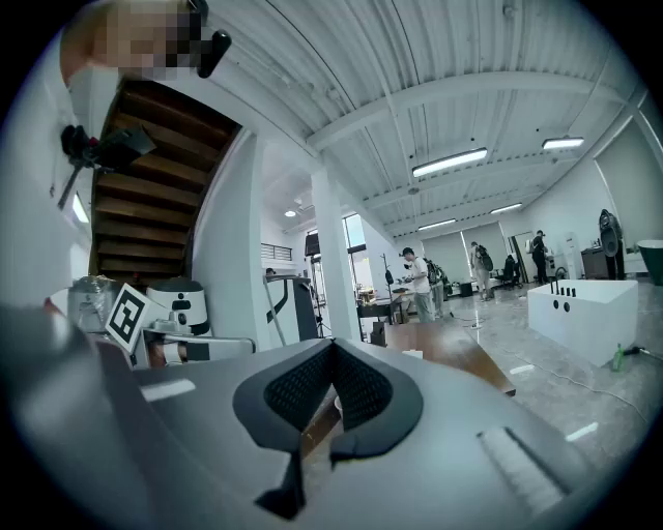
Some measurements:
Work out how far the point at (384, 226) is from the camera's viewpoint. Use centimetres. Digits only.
468.8
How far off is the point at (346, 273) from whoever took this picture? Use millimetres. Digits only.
1624
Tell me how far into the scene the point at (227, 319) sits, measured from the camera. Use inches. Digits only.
44.5
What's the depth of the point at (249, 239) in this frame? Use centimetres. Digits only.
98.8
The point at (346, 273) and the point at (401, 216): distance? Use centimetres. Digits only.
350.0
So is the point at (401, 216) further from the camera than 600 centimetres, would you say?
nope
